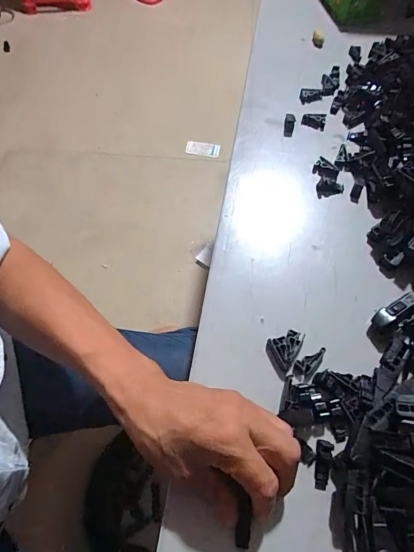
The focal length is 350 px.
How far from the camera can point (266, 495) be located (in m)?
0.223

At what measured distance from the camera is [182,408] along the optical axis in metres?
0.246

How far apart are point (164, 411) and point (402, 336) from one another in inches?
8.41

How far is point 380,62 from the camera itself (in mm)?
492

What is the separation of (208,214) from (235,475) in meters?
0.837

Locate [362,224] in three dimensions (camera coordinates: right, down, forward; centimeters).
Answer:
(16.9, -5.6, 37.8)

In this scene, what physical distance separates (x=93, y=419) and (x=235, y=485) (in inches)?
9.55

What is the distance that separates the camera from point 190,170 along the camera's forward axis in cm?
108.6

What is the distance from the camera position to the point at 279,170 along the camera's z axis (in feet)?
1.387

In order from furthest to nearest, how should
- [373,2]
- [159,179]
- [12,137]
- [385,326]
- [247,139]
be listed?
[12,137]
[159,179]
[373,2]
[247,139]
[385,326]

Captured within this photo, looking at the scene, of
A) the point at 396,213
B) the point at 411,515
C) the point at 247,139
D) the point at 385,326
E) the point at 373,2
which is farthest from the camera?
the point at 373,2

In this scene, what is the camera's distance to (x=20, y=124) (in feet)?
4.809

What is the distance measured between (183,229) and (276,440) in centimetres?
82.0

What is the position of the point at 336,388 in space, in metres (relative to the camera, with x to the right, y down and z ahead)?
(0.108, 0.094, 0.294)

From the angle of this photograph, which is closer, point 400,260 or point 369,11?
point 400,260

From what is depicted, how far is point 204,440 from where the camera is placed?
224mm

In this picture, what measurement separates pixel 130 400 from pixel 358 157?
36.3 cm

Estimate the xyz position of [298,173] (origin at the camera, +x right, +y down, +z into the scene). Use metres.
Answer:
(0.108, -0.121, 0.413)

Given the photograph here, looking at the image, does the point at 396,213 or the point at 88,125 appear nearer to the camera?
the point at 396,213

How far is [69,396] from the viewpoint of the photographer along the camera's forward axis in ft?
1.409

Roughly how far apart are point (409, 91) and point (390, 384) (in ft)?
1.183

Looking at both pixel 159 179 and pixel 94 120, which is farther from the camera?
pixel 94 120

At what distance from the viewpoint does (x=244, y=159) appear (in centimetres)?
42.5
